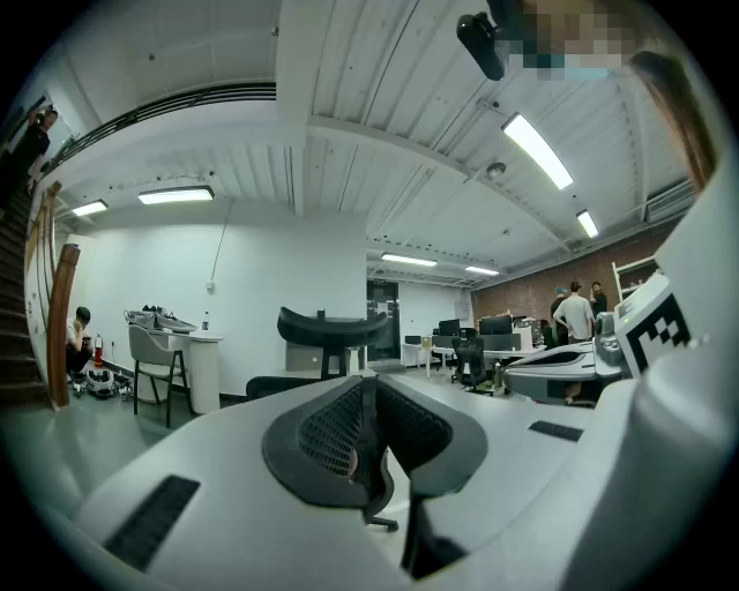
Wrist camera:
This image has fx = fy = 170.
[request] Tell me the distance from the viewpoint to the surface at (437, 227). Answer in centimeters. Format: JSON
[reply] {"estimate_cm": 295.8}
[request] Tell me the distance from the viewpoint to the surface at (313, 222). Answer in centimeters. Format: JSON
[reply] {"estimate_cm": 229.4}
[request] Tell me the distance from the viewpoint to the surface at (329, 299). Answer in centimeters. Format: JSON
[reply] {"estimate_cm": 212.6}
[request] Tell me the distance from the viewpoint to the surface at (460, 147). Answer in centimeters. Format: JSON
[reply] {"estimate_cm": 139.5}
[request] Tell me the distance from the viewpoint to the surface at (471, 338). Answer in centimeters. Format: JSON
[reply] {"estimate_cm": 224.1}
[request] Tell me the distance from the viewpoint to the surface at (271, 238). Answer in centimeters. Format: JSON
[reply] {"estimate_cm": 204.4}
